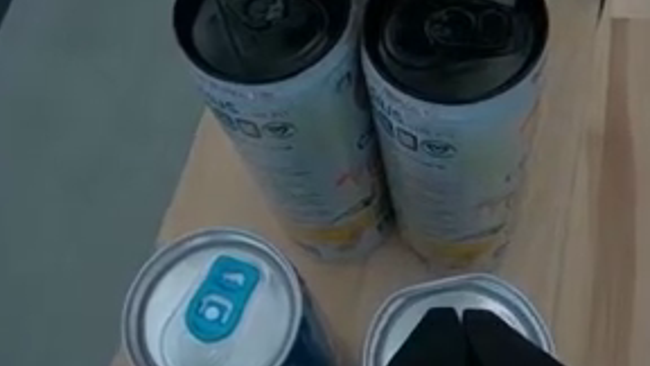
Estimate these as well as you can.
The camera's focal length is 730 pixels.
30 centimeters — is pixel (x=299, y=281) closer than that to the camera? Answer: yes
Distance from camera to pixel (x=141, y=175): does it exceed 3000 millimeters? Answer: no
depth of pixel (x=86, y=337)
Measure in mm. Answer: 1423 millimeters
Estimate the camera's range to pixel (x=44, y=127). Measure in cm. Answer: 165.0 centimeters
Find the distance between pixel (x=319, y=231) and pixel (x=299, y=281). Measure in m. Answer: 0.101 meters
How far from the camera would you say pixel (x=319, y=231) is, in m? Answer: 0.311 meters
